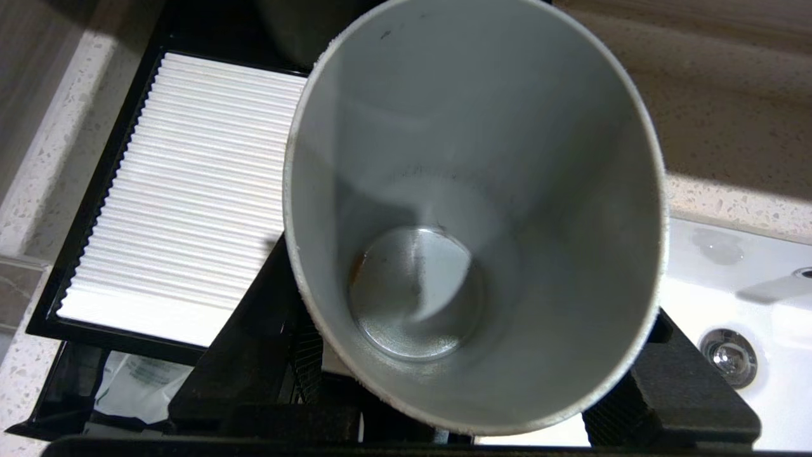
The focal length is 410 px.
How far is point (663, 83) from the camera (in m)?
0.30
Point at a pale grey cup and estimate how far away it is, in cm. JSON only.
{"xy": [474, 207], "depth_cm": 15.0}
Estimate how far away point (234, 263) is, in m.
0.19
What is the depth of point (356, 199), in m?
0.13
